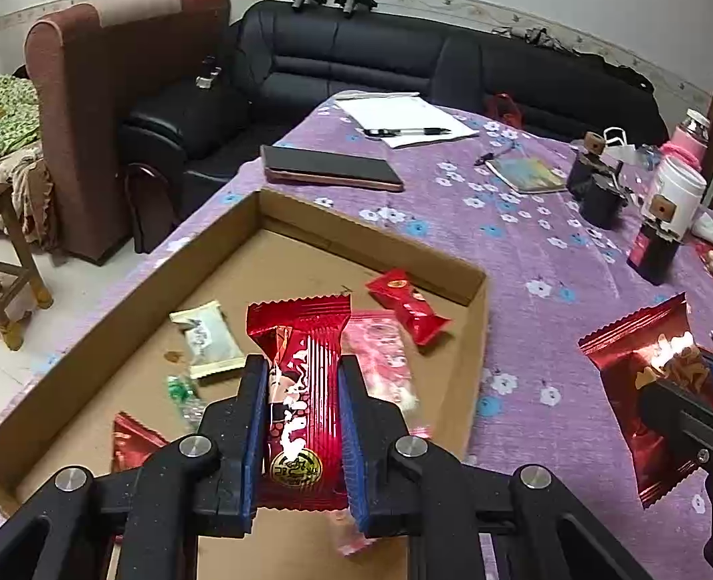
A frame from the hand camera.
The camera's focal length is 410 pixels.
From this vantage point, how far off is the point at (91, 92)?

94.7 cm

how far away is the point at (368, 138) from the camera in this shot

55.9 cm

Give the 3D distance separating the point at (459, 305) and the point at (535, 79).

139.3 cm

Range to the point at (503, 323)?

32.4 cm

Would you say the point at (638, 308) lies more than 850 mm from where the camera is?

no

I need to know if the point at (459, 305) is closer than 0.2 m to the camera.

no

